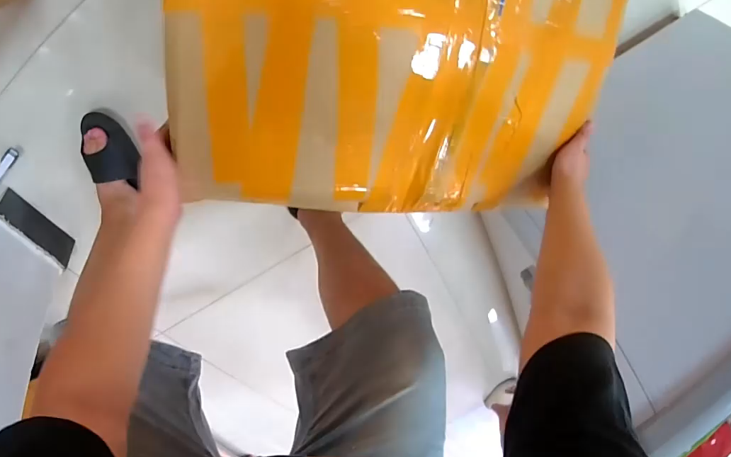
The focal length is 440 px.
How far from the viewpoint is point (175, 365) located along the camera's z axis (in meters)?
0.602

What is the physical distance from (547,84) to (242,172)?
426 mm

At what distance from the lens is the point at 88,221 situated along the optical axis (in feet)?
2.938

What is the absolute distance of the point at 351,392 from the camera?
58.5cm

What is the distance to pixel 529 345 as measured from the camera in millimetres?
408

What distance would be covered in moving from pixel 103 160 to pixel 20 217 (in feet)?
0.918

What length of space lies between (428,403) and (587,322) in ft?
0.895

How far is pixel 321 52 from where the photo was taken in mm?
434

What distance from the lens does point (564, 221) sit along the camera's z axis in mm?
505

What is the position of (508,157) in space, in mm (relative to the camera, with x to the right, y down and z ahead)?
(210, -102, 606)

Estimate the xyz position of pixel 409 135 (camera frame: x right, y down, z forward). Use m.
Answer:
(0.057, -0.114, 0.532)

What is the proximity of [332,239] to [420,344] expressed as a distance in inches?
12.40

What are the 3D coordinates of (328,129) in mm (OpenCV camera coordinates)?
(-41, -115, 502)

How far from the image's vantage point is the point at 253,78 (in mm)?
441

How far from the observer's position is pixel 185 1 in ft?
1.232

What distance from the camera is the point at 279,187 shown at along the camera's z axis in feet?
1.778
